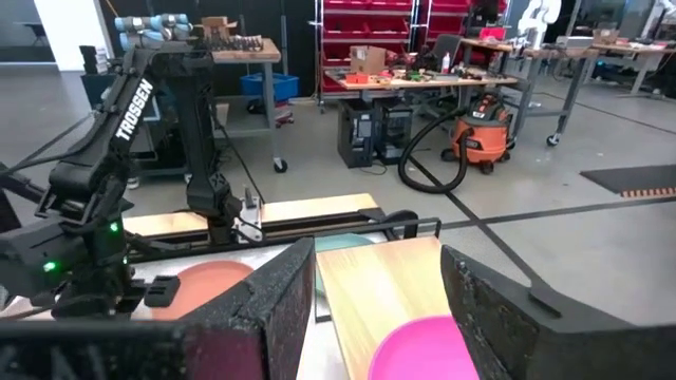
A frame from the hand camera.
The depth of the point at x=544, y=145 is 351.1 centimetres.
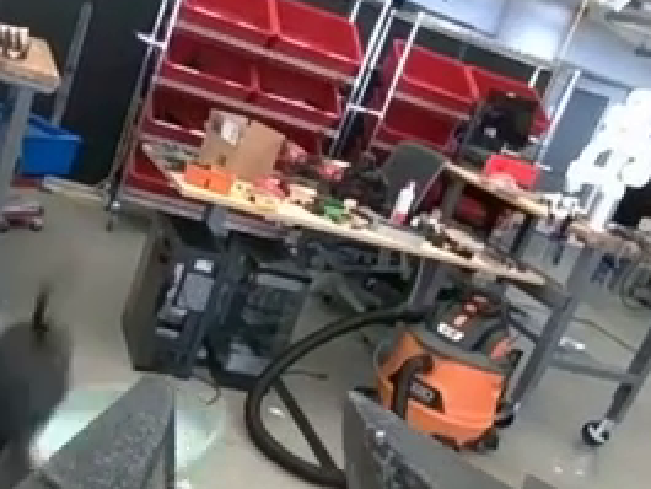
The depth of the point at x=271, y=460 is 265.6 centimetres.
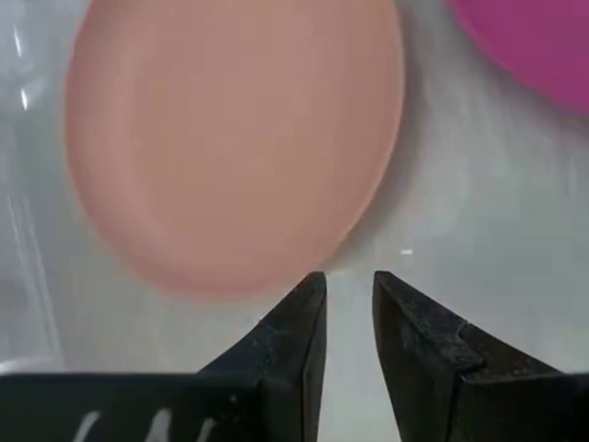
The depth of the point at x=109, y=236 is 24.0 centimetres.
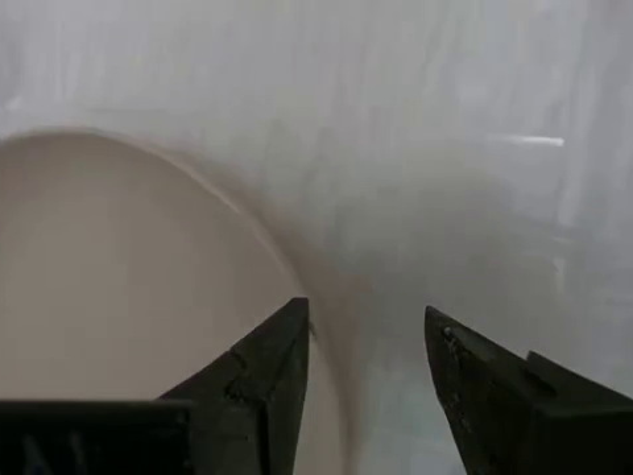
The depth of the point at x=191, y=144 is 15.6 centimetres.
